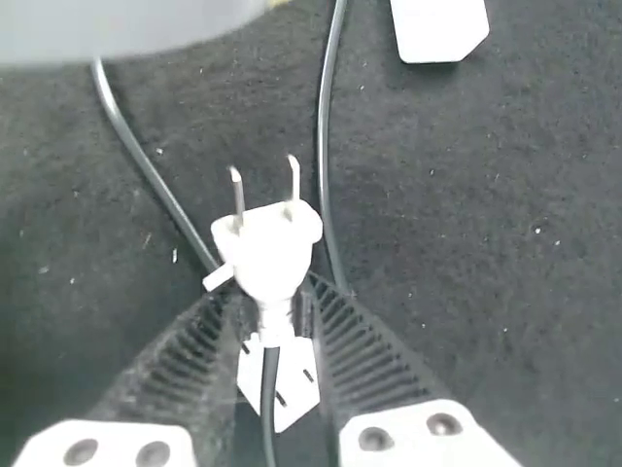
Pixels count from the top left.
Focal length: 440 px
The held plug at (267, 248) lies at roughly 110 mm from the camera.
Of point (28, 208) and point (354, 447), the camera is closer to point (354, 447).
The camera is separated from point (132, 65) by 162 mm.
